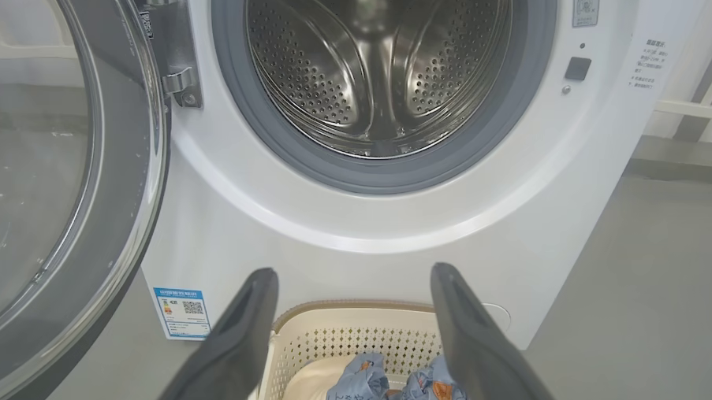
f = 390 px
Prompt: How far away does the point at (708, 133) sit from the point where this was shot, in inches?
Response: Approximately 50.9 in

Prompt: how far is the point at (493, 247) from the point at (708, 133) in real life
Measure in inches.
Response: Approximately 52.6 in

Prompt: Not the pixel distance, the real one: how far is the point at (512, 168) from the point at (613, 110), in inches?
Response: Approximately 4.5 in

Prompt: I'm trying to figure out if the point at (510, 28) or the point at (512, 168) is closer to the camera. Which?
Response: The point at (510, 28)

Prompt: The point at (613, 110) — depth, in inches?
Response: Approximately 15.7 in

